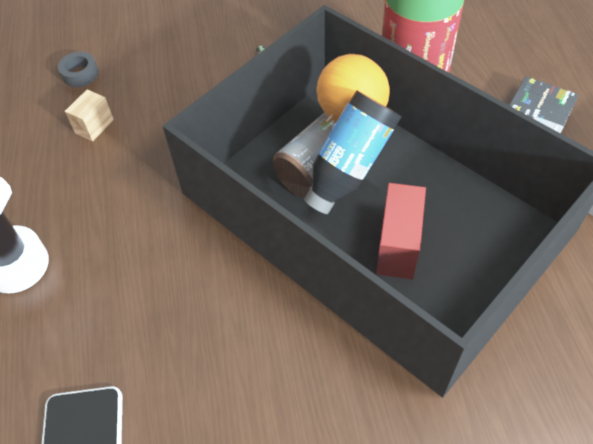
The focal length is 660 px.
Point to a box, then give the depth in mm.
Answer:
[401,231], 678 mm

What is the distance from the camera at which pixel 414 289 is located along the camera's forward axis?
710 mm

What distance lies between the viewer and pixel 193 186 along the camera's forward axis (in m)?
0.751

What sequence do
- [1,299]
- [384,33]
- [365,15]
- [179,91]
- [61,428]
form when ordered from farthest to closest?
[365,15], [179,91], [384,33], [1,299], [61,428]

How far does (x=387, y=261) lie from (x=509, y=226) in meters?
0.161

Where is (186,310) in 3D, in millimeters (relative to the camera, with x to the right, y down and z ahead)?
(-118, 95, 709)

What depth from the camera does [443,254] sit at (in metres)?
0.733

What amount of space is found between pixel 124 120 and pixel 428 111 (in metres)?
0.392

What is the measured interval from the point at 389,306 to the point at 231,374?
18.3cm

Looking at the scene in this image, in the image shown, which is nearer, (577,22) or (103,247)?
(103,247)

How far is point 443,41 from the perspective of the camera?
2.469ft

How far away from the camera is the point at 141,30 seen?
3.178 feet

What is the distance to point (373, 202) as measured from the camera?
776 mm

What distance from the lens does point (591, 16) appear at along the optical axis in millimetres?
951

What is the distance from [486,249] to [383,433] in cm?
23.8

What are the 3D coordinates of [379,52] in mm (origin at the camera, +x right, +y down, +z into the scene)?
(97, -200, 777)

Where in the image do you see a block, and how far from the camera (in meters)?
(90, 115), 0.825 meters

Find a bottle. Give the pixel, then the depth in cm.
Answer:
(350, 150), 66.1 cm

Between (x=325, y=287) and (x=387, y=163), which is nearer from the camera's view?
(x=325, y=287)

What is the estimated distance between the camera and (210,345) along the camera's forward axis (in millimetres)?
685
